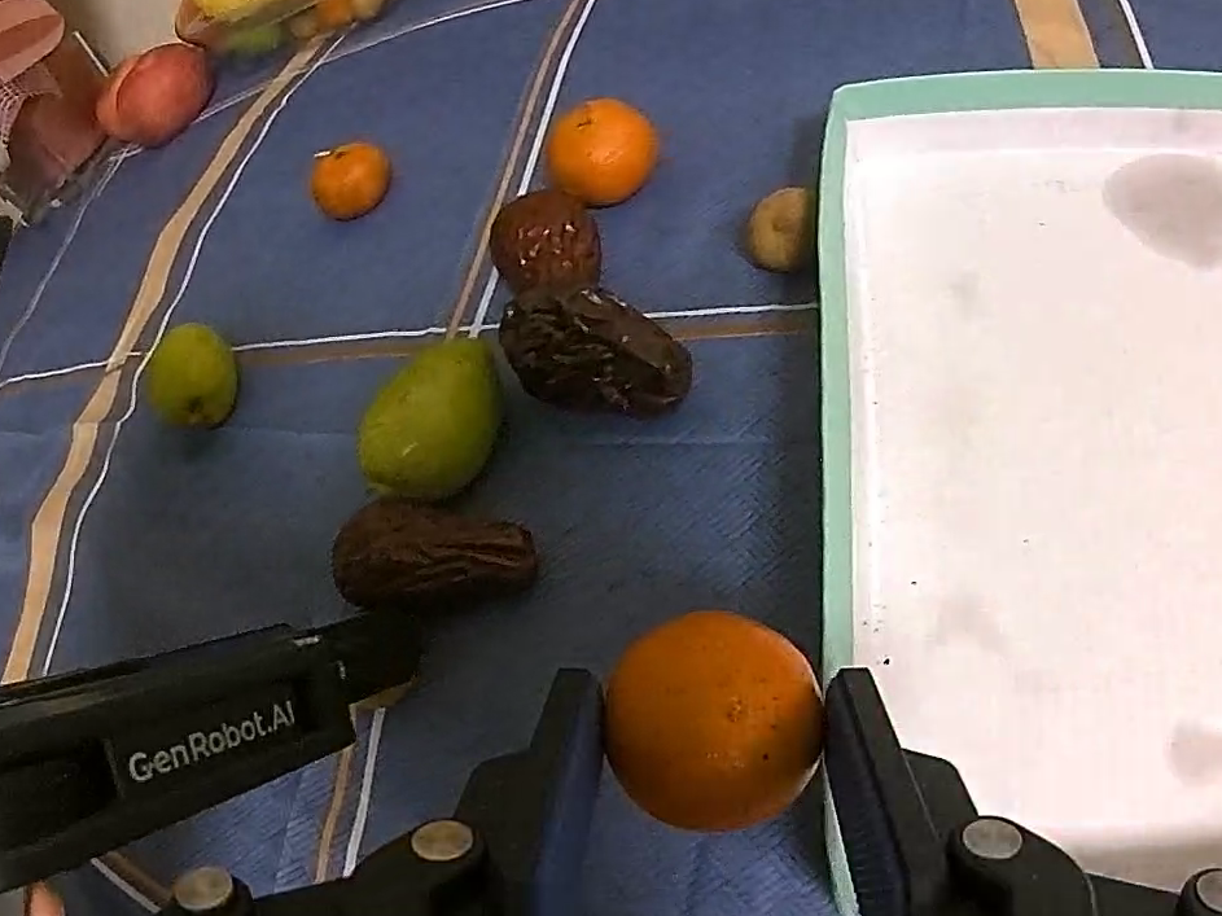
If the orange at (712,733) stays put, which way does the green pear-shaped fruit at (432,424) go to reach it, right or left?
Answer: right
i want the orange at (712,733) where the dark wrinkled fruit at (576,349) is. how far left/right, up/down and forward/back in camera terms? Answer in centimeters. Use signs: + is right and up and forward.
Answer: (-3.5, 7.0, 9.9)
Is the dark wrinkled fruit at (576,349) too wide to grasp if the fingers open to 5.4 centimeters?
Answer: Nope
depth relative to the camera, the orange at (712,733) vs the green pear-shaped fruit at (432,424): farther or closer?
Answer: closer
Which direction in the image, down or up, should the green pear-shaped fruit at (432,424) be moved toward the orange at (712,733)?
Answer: down
